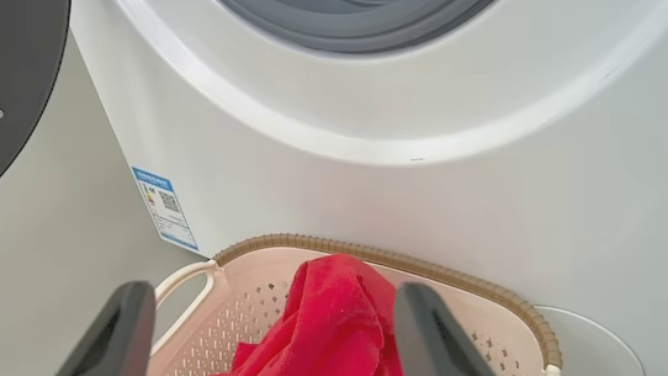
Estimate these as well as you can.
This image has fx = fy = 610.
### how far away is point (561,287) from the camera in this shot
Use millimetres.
454 millimetres.

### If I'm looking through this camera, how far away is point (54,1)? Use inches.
19.7 inches.

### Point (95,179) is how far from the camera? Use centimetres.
98.7 centimetres.

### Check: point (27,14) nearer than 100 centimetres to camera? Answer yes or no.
Yes.

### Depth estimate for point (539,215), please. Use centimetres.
42.8 centimetres.

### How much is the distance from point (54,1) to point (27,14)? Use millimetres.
27 millimetres.

